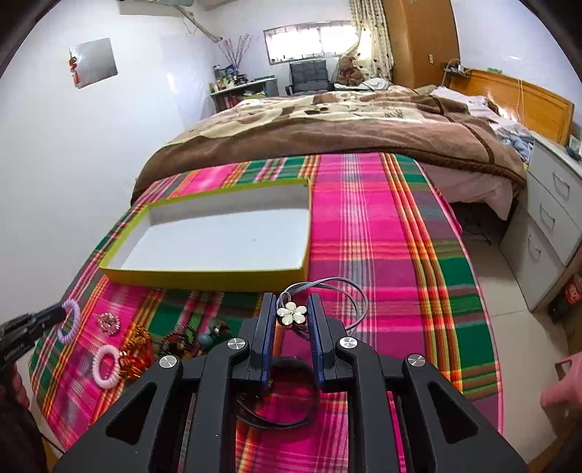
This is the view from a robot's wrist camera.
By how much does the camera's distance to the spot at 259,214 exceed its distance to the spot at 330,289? 98mm.
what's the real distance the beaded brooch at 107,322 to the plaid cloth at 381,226 349mm.
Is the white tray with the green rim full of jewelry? No, the tray looks empty.
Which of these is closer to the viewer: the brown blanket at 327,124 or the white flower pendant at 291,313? The white flower pendant.
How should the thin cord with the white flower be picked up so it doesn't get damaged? Gently, without pulling hard
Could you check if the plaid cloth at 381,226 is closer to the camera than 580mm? Yes.
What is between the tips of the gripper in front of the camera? A white flower-shaped piece on a thin dark cord is at the gripper's tips.
